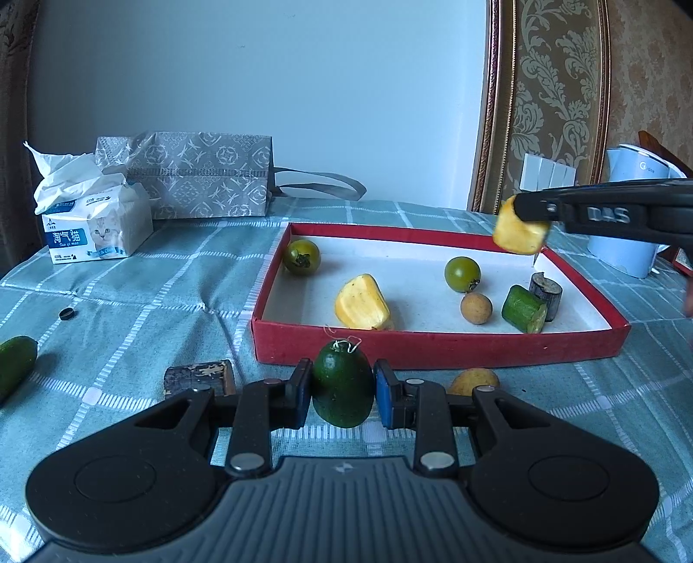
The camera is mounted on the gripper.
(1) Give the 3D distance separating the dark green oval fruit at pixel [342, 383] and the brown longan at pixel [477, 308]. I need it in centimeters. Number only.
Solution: 16.3
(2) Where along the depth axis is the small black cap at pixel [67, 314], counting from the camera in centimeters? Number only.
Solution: 21.2
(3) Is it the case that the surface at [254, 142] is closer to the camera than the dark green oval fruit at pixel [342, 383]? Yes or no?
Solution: no
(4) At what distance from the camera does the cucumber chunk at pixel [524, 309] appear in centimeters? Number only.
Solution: 23.7
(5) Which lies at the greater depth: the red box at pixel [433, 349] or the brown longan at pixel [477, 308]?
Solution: brown longan
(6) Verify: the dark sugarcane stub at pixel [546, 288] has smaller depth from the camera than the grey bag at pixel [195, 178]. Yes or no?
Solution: yes
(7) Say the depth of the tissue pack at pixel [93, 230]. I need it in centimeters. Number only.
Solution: 28.7
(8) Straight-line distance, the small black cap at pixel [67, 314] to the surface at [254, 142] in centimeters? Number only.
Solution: 32.0
